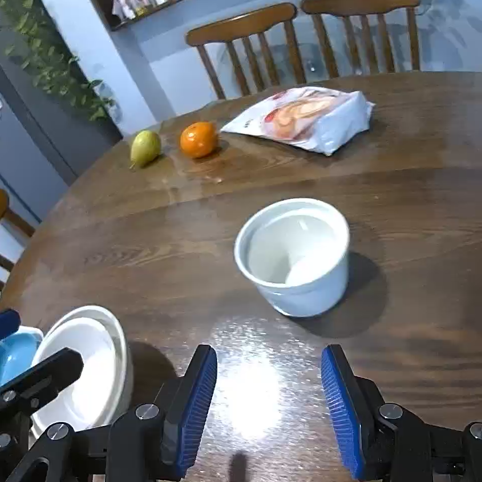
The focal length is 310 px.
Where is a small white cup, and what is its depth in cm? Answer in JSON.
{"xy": [291, 249], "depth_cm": 27.0}
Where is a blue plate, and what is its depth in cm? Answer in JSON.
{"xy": [13, 354], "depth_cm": 31.6}
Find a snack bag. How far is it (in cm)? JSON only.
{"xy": [316, 119], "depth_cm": 32.6}
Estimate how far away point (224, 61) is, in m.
1.12
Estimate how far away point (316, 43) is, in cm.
102.8
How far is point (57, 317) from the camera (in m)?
0.35
